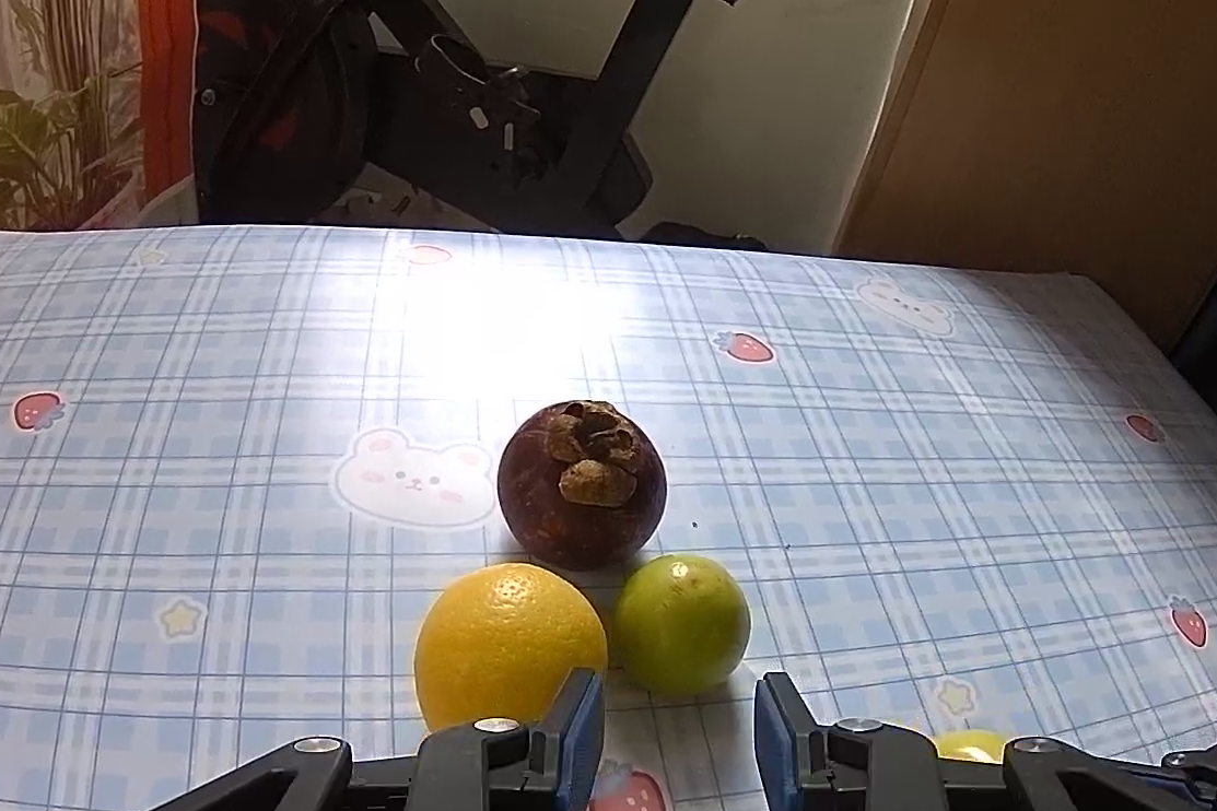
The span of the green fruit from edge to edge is 4.4 cm.
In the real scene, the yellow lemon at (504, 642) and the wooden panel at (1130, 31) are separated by 59.8 cm, point to point.
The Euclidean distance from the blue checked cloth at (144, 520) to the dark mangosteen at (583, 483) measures 17.6 cm.
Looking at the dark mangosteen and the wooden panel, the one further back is the wooden panel.
